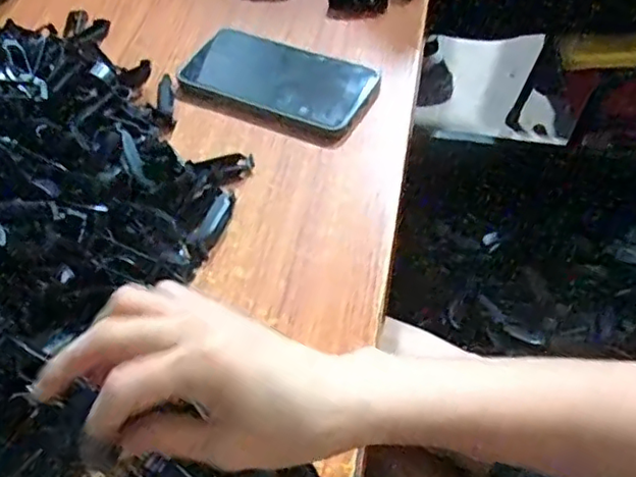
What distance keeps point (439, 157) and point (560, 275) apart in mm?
224

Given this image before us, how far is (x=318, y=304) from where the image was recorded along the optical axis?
0.409 m

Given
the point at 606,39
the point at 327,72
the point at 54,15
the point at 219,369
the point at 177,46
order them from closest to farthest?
the point at 219,369 → the point at 327,72 → the point at 177,46 → the point at 54,15 → the point at 606,39

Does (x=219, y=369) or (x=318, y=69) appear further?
(x=318, y=69)

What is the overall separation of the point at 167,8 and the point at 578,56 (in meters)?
0.536

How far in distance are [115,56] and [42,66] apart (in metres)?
0.090

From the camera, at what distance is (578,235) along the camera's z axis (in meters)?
0.843

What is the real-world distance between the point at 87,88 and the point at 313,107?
0.189 meters

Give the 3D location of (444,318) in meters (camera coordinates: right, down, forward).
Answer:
(0.165, 0.105, 0.840)

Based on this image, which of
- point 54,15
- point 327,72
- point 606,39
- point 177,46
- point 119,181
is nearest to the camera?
point 119,181

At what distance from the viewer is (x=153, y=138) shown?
48.9 centimetres

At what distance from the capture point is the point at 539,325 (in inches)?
32.07

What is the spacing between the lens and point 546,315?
814 mm

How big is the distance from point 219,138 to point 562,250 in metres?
0.525

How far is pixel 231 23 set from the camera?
59.9cm

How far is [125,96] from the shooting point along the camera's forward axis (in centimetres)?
53.4

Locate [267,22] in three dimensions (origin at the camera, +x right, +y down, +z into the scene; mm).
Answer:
(-47, -199, 584)

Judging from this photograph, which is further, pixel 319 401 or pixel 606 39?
pixel 606 39

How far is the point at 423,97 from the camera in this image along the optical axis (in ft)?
4.267

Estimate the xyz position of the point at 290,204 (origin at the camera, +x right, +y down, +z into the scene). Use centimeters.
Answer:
(-2.0, -2.5, 46.0)

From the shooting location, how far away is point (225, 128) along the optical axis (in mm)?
513

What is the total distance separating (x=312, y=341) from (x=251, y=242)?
89 mm

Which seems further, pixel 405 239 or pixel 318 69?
pixel 405 239
